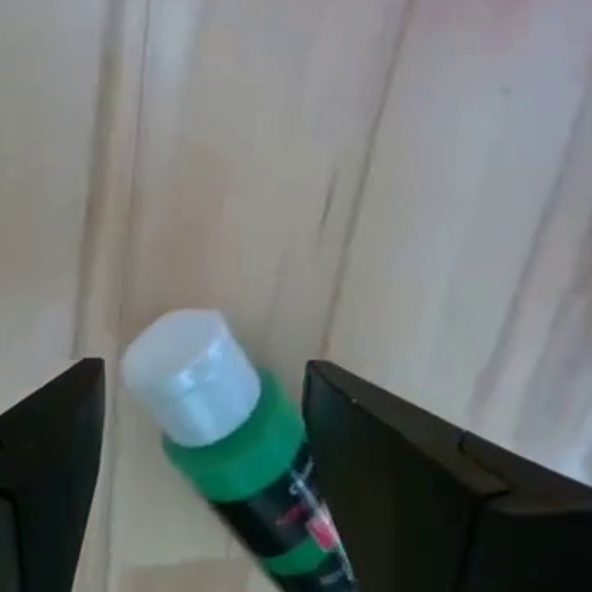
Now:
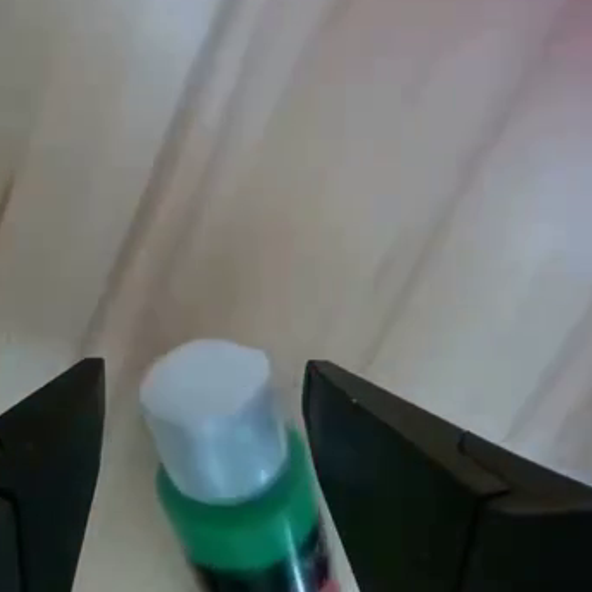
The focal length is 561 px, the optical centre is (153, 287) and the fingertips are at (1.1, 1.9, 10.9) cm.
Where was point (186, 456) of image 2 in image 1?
[177, 413]
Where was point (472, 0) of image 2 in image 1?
out of view
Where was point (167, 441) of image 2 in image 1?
[160, 407]
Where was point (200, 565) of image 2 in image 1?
[215, 501]
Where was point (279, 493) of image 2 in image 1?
[261, 415]
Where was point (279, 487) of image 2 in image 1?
[260, 410]
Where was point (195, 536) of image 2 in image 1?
[203, 477]
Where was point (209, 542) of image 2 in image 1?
[215, 479]
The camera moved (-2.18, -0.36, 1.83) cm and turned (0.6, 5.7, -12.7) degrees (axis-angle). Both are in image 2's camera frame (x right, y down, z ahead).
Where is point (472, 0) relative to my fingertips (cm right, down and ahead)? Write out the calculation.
Same point in image 1: out of view, so can't triangulate
Depth by eye ≈ 11.5 cm
Right of the camera = (x - centre x) * depth / focal length = (472 - 153) * 11.5 / 561 = 6.5 cm
Down from the camera = (y - centre y) * depth / focal length = (0 - 287) * 11.5 / 561 = -5.9 cm
Offset = (right, down, depth) - fingertips = (6.5, -5.9, 11.5) - (1.1, 1.9, 10.9) = (5.4, -7.8, 0.6) cm
Is that point where the fingertips would close? no
